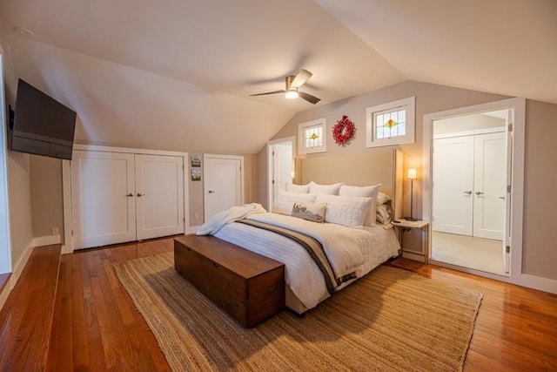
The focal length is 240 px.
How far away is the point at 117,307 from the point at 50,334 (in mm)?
719

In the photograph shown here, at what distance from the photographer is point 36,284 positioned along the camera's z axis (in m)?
2.24

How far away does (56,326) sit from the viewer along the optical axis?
1915 millimetres

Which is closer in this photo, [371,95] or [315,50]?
[315,50]

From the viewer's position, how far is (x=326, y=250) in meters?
2.29

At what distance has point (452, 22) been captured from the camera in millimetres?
1621

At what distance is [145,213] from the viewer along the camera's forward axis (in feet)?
15.4

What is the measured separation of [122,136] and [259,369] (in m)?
4.31

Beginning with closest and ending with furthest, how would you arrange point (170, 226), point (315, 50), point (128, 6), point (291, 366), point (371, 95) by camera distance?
point (291, 366) → point (128, 6) → point (315, 50) → point (371, 95) → point (170, 226)

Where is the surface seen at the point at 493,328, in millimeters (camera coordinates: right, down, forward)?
(1804, 1193, 1979)

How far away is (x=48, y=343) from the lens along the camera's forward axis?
1.48 meters

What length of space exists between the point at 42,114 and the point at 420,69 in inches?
172

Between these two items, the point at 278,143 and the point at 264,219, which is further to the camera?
the point at 278,143

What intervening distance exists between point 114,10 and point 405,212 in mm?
4271

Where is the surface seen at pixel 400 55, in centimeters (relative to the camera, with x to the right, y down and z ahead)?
(138, -148, 266)

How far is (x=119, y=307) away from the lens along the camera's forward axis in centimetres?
226

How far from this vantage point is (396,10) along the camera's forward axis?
5.70 ft

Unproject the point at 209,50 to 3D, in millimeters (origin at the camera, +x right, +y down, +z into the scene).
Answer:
(-800, -1569, 2721)

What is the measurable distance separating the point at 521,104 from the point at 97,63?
5090mm

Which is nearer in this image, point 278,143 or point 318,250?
point 318,250

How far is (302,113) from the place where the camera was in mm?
5168

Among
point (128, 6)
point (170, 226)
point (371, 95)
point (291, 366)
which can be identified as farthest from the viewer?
point (170, 226)

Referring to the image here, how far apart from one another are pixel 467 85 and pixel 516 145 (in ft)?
2.88
